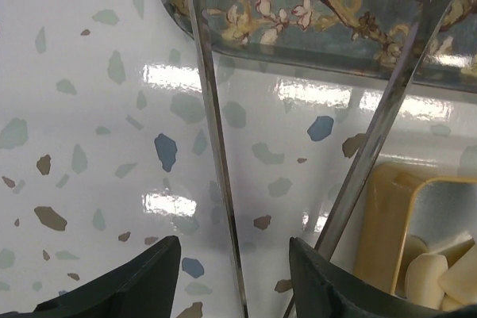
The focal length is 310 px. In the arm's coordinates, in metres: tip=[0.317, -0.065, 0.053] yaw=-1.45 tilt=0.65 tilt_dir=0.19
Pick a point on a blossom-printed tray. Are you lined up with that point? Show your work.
Blossom-printed tray: at (344, 36)
Where the gripper would land if lowered straight down: (238, 220)
Offset right in the picture ≈ 0.055 m
Offset up in the picture ≈ 0.102 m
Picture right, in the arm's axes = (cos(yaw), sin(yaw)) = (cos(-1.45), sin(-1.45)) = (0.121, -0.993)
Picture up, in the arm's axes = (-sin(yaw), cos(yaw)) = (0.993, 0.121)
Move = offset right × picture right + offset up × picture up = 0.055 × (0.121, -0.993) + 0.102 × (0.993, 0.121) = (0.108, -0.042) m
New position = tip + move = (0.317, -0.065) + (0.108, -0.042) = (0.425, -0.107) m
Length of the move = √(0.108² + (-0.042)²) = 0.116 m
Lined up (within 0.02 m)? 0.116 ≥ 0.02, so no
